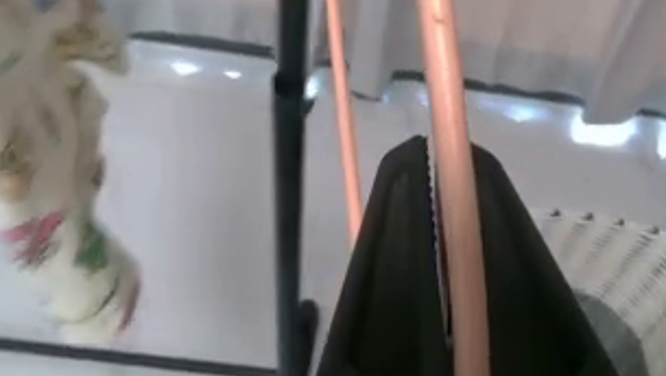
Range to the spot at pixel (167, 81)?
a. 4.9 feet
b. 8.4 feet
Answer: a.
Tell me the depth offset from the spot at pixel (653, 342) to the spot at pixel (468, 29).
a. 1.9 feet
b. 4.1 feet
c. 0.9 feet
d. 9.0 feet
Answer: a.
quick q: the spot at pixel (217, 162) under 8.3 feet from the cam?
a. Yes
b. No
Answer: a.
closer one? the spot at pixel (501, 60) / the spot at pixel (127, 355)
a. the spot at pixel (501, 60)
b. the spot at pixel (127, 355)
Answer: b.
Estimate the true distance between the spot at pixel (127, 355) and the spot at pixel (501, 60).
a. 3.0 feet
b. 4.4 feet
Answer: a.
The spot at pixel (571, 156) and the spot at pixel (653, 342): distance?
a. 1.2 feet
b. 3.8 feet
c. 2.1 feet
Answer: c.
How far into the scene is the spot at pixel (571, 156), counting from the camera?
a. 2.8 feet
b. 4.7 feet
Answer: b.
